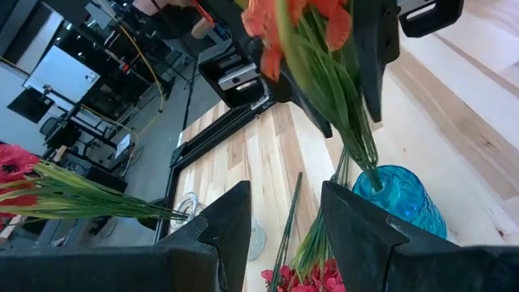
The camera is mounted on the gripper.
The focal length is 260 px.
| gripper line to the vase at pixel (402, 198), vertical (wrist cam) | Down: 5 centimeters. |
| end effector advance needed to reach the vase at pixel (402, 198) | 8 centimeters. |
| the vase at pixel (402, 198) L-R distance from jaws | Right: 10 centimeters. |
